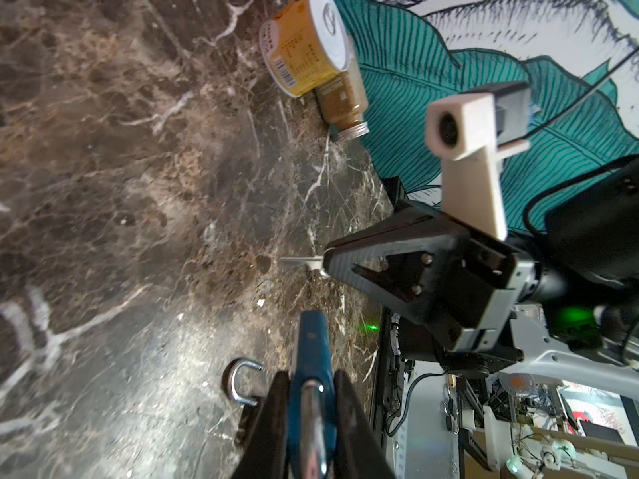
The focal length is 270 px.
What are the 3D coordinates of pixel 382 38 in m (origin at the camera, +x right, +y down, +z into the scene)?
(0.096, -0.288, 0.405)

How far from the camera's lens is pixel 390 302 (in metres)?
0.18

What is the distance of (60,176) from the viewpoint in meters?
0.13

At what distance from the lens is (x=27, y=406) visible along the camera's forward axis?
0.11 meters

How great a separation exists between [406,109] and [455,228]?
0.38 m

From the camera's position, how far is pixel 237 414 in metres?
0.19

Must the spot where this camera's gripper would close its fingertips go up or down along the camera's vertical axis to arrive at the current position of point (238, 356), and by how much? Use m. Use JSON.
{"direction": "down", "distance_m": 0.032}

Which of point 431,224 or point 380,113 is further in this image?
point 380,113

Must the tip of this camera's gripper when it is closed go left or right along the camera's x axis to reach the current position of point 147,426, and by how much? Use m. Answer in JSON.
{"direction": "left", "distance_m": 0.089}

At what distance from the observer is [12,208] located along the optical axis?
4.37 inches

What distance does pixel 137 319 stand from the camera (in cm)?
14.6

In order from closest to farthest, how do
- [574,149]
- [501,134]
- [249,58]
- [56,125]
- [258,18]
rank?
[56,125]
[501,134]
[249,58]
[258,18]
[574,149]

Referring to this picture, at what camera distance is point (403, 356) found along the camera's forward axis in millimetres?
400

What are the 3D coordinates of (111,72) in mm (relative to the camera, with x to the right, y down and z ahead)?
(-121, -91, 149)

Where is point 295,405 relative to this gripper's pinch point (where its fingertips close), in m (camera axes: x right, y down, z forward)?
(-0.002, -0.006, -0.022)

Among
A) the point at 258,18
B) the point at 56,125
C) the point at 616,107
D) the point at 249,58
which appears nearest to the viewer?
the point at 56,125

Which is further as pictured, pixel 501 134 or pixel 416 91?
pixel 416 91

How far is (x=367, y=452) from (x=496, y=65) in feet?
1.66

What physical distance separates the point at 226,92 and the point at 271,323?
0.18 meters

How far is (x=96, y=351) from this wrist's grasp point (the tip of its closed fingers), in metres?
0.11

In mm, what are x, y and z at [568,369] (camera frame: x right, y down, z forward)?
(276, 134, 312)

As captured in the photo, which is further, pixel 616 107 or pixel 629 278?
pixel 616 107

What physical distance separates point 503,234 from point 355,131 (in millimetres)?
217

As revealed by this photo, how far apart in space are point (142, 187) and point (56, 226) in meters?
0.04

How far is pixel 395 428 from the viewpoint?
374mm

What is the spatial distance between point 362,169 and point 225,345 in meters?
0.33

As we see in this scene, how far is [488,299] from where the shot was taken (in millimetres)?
158
